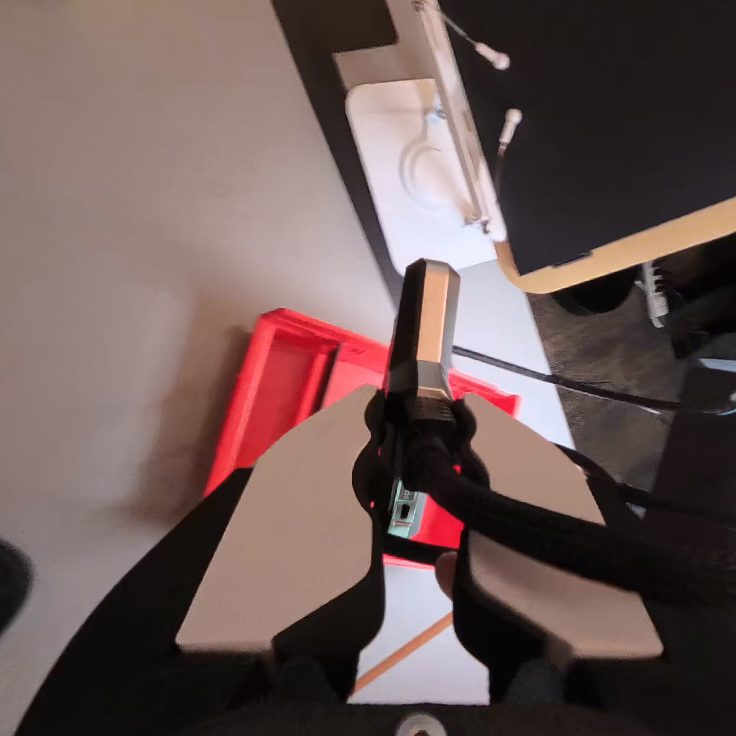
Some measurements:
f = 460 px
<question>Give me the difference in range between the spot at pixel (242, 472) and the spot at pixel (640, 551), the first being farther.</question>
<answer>35 millimetres</answer>
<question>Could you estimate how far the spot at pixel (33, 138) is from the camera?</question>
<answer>486 millimetres</answer>
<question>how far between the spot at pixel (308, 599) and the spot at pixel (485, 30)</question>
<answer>474 millimetres</answer>
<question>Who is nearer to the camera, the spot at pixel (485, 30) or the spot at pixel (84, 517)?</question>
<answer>the spot at pixel (485, 30)</answer>
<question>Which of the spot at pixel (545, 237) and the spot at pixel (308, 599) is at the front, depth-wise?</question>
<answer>the spot at pixel (308, 599)</answer>
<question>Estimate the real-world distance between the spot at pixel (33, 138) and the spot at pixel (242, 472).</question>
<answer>524 millimetres</answer>
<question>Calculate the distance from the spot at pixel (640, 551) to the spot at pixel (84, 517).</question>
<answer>529 millimetres</answer>
